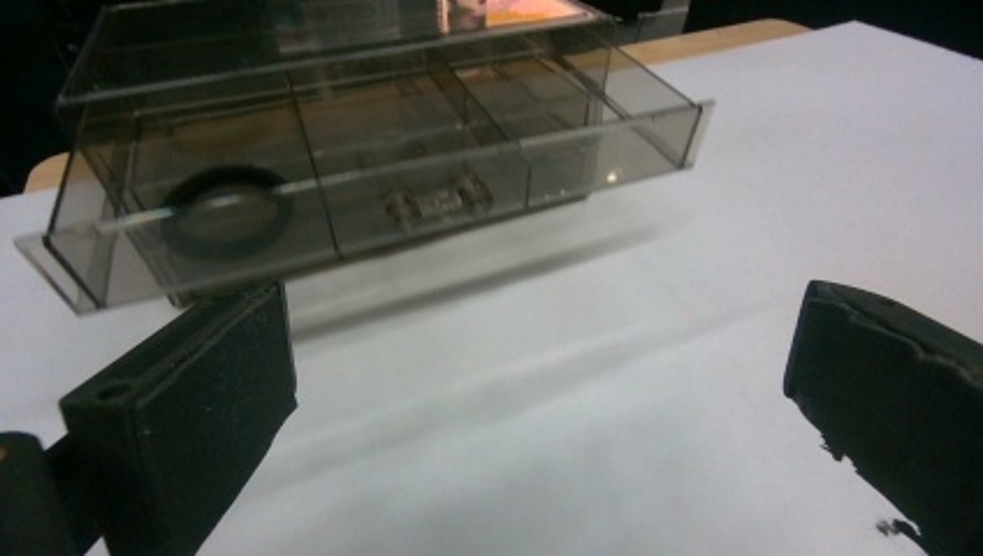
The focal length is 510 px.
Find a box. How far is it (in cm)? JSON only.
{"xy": [383, 140], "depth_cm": 23.6}
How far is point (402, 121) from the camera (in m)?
0.24
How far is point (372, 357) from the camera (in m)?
0.23
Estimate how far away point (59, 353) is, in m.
0.23
